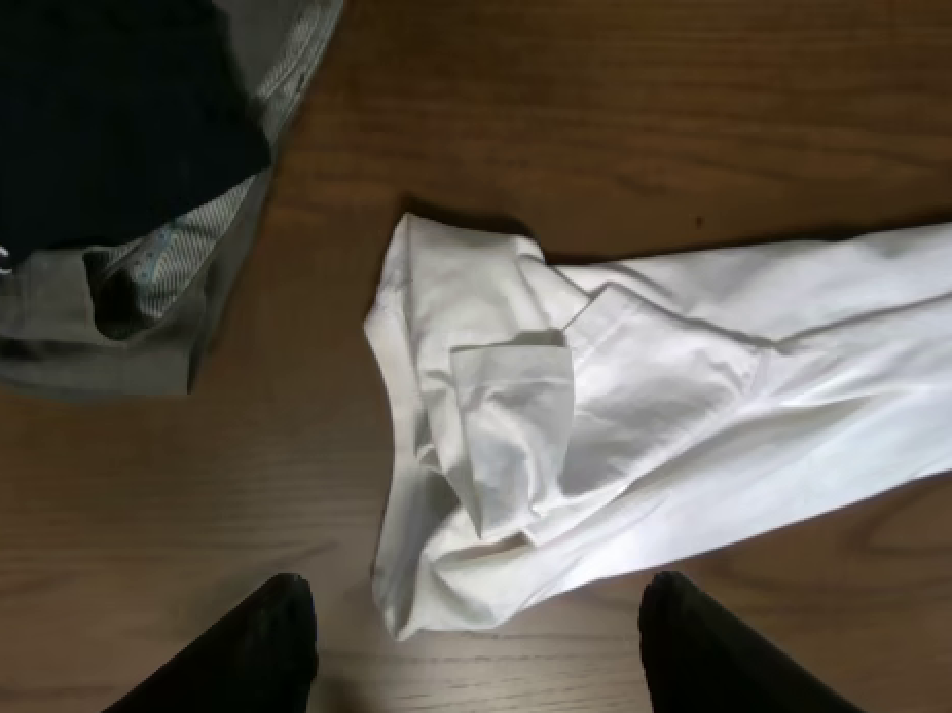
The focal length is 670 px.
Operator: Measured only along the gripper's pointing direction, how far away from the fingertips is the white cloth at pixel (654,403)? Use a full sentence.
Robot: To be level with the white cloth, the gripper must still advance 24.9 centimeters.
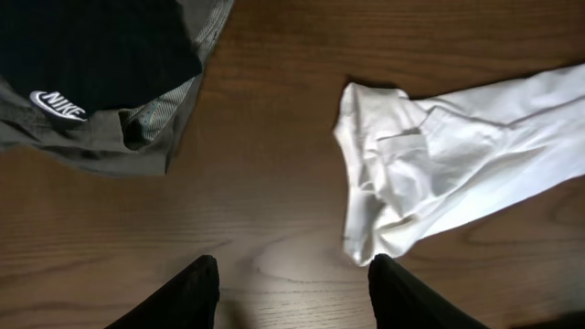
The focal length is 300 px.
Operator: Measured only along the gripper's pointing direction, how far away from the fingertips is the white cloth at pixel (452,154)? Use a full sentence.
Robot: To be level with the white cloth, the gripper must still advance 28.4 centimeters.
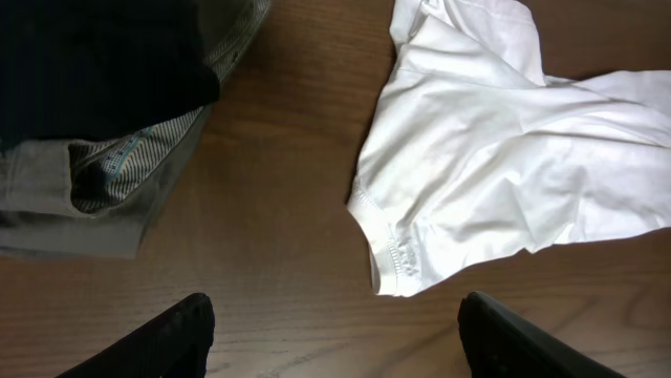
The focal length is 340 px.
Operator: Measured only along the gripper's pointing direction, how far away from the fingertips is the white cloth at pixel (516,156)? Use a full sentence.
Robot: To be level with the white cloth, the gripper must still advance 28.7 centimeters.
